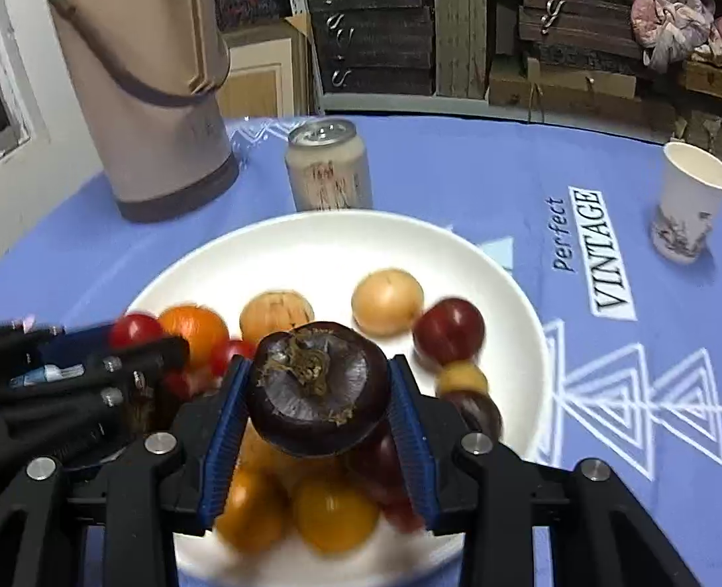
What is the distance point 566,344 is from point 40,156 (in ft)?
4.871

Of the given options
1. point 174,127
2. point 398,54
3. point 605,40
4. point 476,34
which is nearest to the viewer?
point 174,127

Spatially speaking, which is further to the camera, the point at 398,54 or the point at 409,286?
the point at 398,54

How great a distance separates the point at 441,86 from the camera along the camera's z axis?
116.0cm

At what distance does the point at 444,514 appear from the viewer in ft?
0.223

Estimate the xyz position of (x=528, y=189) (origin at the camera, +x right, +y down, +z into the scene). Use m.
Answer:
(0.165, -0.097, 0.363)

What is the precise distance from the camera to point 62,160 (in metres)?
1.067

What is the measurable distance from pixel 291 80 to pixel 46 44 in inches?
34.35

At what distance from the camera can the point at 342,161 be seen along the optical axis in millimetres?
284

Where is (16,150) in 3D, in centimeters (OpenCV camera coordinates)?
(-111.5, -45.5, 91.0)

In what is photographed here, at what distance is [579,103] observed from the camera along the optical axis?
0.977m

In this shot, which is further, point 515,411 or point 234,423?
point 515,411

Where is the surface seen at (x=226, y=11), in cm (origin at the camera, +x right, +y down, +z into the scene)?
(-46.6, -102.6, 116.1)

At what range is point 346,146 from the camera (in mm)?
284

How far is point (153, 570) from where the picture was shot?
4.6 centimetres

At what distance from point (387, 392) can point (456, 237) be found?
179mm

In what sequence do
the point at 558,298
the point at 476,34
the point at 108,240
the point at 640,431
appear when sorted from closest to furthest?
the point at 640,431, the point at 558,298, the point at 108,240, the point at 476,34

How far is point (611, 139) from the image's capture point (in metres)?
0.432

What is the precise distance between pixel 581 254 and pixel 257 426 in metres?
0.289

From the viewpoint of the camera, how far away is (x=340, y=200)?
0.303 m

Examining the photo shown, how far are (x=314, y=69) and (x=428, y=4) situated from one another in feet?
1.472

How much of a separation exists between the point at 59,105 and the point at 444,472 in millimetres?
1525

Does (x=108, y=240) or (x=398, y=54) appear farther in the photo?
(x=398, y=54)
